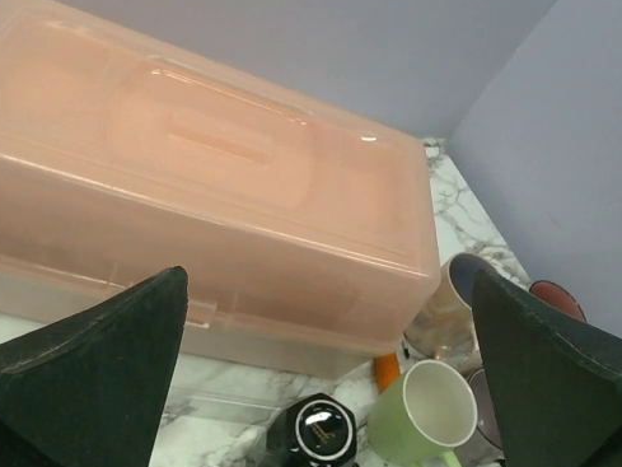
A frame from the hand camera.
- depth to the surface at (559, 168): 0.751 meters
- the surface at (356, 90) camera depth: 0.737 meters
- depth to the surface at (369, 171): 0.452 meters
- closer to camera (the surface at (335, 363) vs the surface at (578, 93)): the surface at (335, 363)
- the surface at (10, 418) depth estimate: 0.077 meters
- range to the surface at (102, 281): 0.401 meters
